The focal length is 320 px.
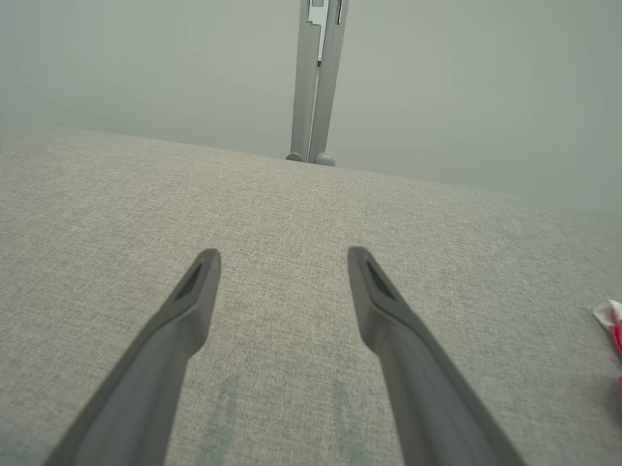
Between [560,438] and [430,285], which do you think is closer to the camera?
[560,438]

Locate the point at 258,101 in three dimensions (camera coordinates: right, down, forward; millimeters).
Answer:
(-101, -256, 610)

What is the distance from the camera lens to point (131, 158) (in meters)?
0.298

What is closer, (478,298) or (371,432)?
(371,432)

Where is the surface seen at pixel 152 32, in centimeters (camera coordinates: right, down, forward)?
(-29.4, -37.6, 55.6)

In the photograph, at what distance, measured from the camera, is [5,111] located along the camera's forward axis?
27.02 inches

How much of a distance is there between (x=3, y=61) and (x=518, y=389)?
1.018 metres

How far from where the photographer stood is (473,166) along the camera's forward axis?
2.111 feet

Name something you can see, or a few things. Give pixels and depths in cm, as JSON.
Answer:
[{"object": "grey metal post", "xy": [309, 77], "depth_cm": 58.3}]

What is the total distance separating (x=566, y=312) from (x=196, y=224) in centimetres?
24.4

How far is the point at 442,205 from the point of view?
303 mm

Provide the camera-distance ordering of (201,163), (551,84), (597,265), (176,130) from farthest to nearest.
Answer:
1. (176,130)
2. (551,84)
3. (201,163)
4. (597,265)

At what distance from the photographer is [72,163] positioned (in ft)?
0.896

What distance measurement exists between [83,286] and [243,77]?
532 mm

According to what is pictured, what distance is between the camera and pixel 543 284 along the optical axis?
8.99 inches

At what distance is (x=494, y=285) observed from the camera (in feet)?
0.717

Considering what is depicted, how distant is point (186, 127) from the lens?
2.159 feet

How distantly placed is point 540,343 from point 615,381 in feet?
0.123
